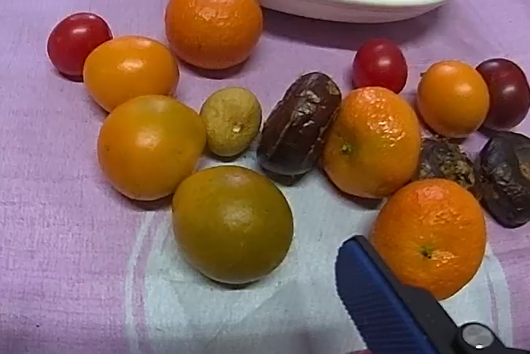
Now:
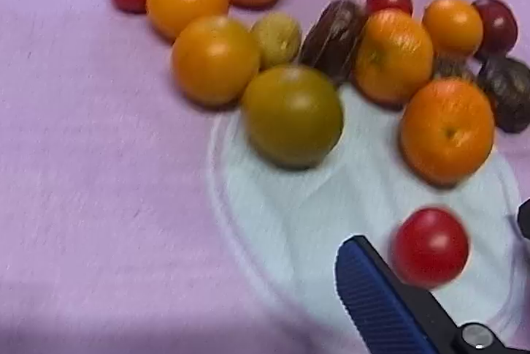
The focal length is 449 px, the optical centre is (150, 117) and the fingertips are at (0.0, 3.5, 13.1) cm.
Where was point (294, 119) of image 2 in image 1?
[227, 235]
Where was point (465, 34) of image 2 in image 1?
[467, 108]
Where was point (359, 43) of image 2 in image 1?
[329, 129]
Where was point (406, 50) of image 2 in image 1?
[386, 140]
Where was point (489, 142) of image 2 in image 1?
[478, 257]
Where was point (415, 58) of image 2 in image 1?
[396, 151]
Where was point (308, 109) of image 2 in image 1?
[245, 224]
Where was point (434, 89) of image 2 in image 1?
[416, 193]
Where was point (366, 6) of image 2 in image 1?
[352, 70]
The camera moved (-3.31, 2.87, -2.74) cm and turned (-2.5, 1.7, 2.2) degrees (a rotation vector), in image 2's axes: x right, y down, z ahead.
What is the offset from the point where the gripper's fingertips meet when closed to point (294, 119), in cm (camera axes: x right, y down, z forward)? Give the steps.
Same point in image 1: (227, 235)
Lens distortion: small
With the camera's turn undone = (227, 235) rotated by (2.5, -1.7, -2.2) degrees = (217, 211)
Shift in y = 211 - 119 = 92 px
Pixels from centre = 211 - 117 = 94 px
Depth = (focal length * move down - pixels from centre * move ahead) / shift = (449 * 2.87 - 94 * (-2.74)) / 92 = (1288.63 - (-257.56)) / 92 = 1546.19 / 92 = 16.8 cm
Right of the camera: about 5.6 cm
Down from the camera: about 0.1 cm
From the fingertips = (right, down, depth) - fingertips = (5.6, 0.1, 16.8) - (0.0, 3.5, 13.1) = (5.6, -3.4, 3.7) cm
Would the fingertips close on that exact spot? no
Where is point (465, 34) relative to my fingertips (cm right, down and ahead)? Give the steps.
Same point in image 1: (467, 108)
Lens distortion: too large to triangulate
Depth: about 20.3 cm
Right of the camera: about 17.6 cm
Down from the camera: about -4.6 cm
From the fingertips = (right, down, depth) - fingertips = (17.6, -4.6, 20.3) - (0.0, 3.5, 13.1) = (17.6, -8.1, 7.2) cm
Would the fingertips close on that exact spot? no
